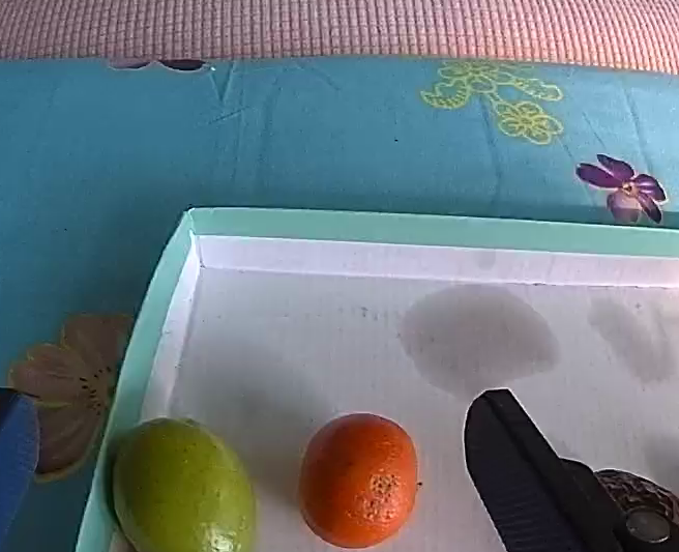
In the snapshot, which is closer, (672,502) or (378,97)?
(672,502)

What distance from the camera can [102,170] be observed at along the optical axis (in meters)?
0.281

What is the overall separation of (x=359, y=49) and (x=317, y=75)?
64mm

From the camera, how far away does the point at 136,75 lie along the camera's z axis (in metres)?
0.331

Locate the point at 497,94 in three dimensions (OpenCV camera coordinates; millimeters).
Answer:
(88, -97, 330)

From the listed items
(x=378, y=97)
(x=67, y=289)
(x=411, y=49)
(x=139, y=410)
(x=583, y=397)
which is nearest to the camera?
(x=139, y=410)

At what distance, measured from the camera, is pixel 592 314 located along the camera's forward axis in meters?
0.241

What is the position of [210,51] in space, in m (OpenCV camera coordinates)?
(-0.080, -0.143, 0.380)

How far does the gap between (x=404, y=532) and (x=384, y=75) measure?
0.242 meters

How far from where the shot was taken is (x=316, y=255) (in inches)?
9.43

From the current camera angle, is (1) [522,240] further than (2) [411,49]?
No

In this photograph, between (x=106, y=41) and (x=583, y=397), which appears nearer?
(x=583, y=397)

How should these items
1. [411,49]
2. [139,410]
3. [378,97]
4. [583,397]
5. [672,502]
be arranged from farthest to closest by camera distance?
1. [411,49]
2. [378,97]
3. [583,397]
4. [139,410]
5. [672,502]

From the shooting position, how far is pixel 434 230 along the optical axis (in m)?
0.232

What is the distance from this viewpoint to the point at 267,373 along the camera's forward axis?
8.61 inches

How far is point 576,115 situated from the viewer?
0.323m

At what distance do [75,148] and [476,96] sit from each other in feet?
0.695

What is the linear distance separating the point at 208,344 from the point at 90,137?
0.461ft

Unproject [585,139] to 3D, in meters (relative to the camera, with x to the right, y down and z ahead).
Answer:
(0.131, -0.069, 0.310)

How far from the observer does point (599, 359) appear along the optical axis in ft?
0.748

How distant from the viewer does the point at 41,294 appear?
0.237 metres

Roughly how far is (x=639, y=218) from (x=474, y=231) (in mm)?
104

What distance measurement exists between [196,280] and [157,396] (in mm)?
54
